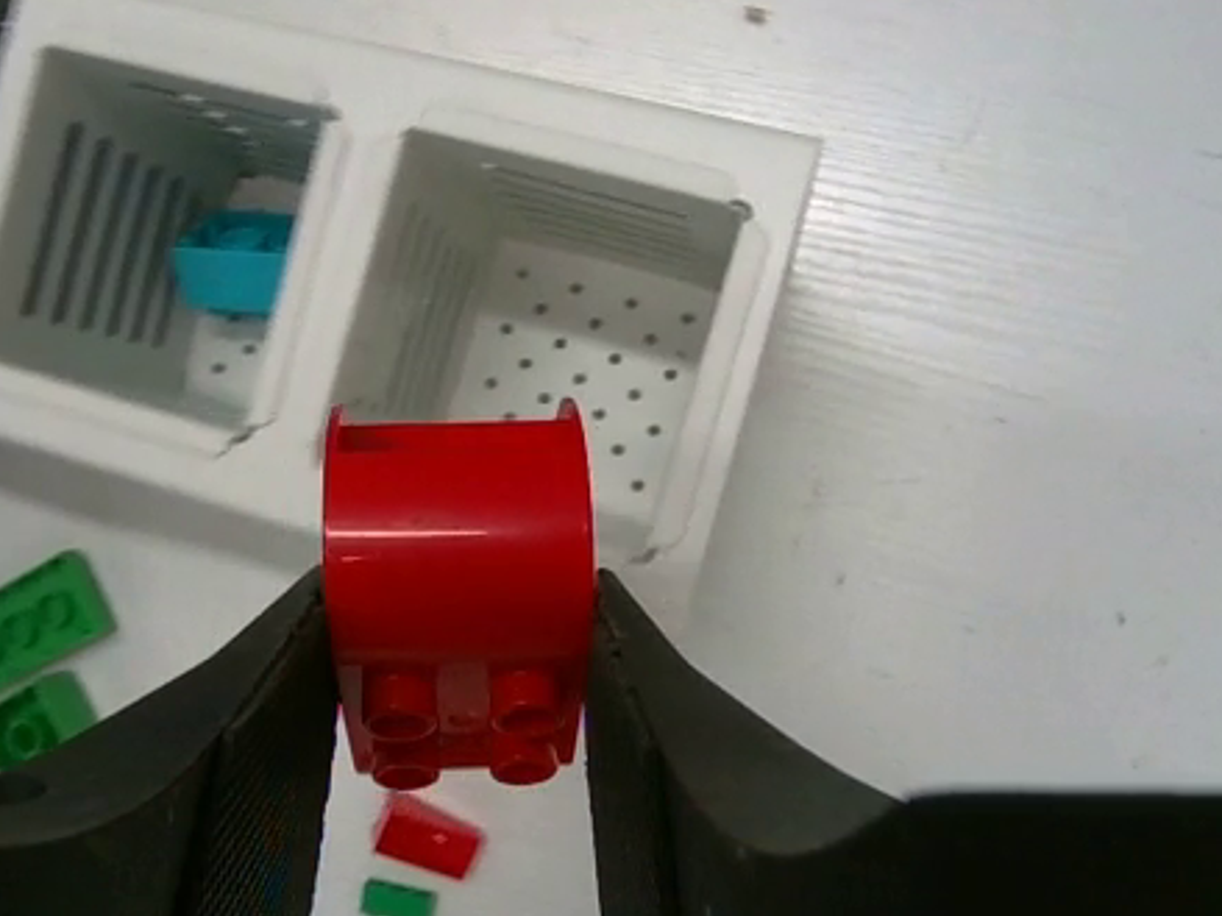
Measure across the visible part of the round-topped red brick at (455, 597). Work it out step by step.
Physical size ≈ 3.2 cm
Edges: (328, 602), (598, 593)
Apparent size = √((598 - 328)² + (602 - 593)²) = 270 px
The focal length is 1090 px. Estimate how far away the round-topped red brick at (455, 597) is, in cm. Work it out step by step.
Depth = focal length · physical size / apparent size = 1090 · 3.2 / 270 = 12.9 cm
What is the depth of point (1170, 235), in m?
0.322
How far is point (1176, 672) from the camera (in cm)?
32.2
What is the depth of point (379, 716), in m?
0.138
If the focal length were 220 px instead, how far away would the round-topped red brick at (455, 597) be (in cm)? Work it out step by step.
Depth = focal length · physical size / apparent size = 220 · 3.2 / 270 = 2.6 cm
